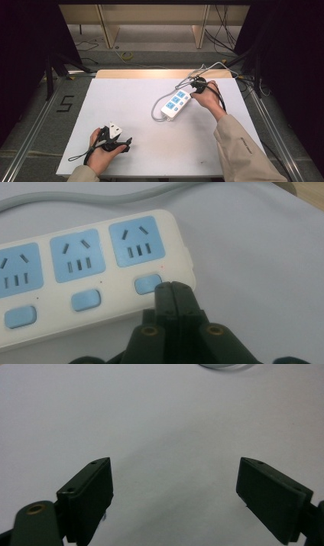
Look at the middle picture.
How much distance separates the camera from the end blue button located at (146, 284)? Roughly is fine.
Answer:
Its depth is about 13 centimeters.
